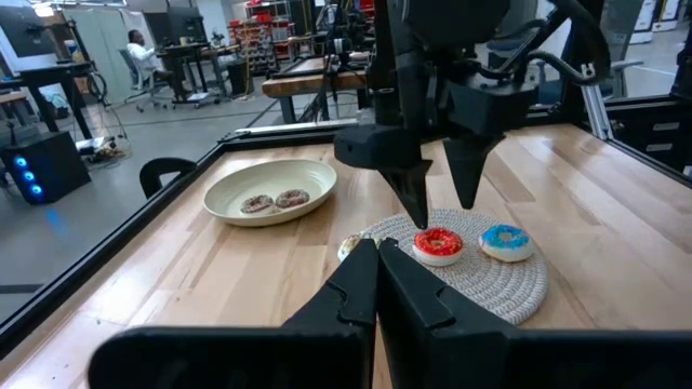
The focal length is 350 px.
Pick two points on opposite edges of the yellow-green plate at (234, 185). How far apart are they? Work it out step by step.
Actual size ≈ 19.5 cm
Edge pixels: (205, 206), (336, 180)
Apparent size = sqrt((336 - 205)^2 + (206 - 180)^2) = 134 px
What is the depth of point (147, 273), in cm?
41.0
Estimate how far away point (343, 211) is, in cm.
49.7
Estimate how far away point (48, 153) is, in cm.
288.8
